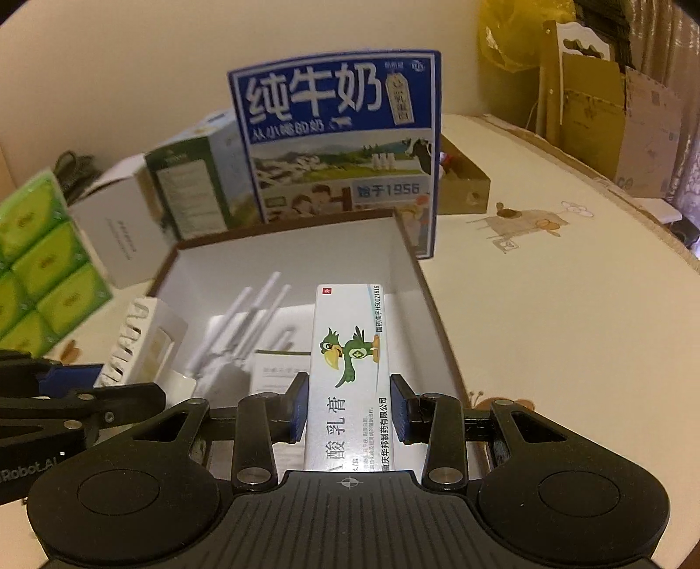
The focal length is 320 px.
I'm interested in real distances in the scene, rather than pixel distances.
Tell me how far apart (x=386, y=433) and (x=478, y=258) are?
1.241ft

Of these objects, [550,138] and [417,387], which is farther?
[550,138]

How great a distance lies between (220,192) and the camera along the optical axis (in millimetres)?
429

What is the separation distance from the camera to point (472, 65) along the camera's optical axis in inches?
37.03

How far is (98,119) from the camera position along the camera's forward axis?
76.8 centimetres

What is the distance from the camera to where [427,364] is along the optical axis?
0.254 m

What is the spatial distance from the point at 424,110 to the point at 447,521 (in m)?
0.364

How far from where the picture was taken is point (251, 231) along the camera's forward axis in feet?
1.073

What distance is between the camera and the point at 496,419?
79 millimetres

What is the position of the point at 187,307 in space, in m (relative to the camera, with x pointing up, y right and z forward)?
(-0.004, -0.180, 0.338)

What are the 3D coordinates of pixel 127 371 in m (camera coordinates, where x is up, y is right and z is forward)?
(-0.032, -0.105, 0.128)

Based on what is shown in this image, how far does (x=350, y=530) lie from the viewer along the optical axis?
0.044 m

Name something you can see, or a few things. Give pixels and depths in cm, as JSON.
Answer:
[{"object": "folded paper leaflet", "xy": [280, 372], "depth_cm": 28.4}]

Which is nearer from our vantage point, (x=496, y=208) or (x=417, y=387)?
(x=417, y=387)

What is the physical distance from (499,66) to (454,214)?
835 mm

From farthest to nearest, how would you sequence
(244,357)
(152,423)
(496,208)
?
(496,208), (244,357), (152,423)

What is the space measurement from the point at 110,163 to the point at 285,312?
1086 mm

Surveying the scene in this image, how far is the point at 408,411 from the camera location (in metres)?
0.099
